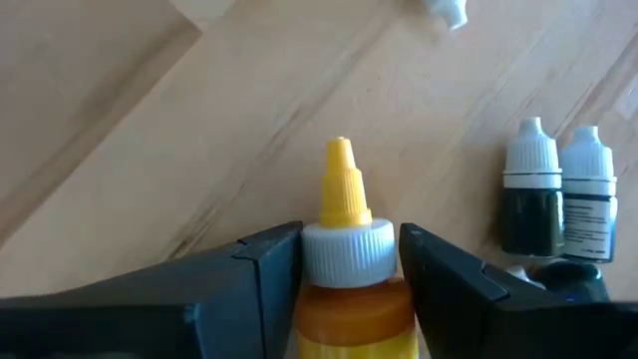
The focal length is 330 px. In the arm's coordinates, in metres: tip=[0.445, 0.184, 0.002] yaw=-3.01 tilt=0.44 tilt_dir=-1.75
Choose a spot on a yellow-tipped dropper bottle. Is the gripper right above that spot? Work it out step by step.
Yellow-tipped dropper bottle: at (344, 250)
Going straight down, the gripper lands at: (357, 234)
Gap right in the picture ~ -0.008 m
Gap up in the picture ~ -0.002 m
Picture right, in the arm's axes = (cos(yaw), sin(yaw)) = (cos(-3.01), sin(-3.01)) = (-0.991, -0.131)
Picture up, in the arm's axes = (-sin(yaw), cos(yaw)) = (0.131, -0.991)
Move = gap right * picture right + gap up * picture up = -0.008 * (-0.991, -0.131) + (-0.002) * (0.131, -0.991) = (0.008, 0.003) m
Goal = tip + move = (0.445, 0.184) + (0.008, 0.003) = (0.453, 0.187) m
Distance to move = sqrt(0.008**2 + 0.003**2) = 0.009 m
Lined up (within 0.02 m)? 0.009 < 0.02, so yes
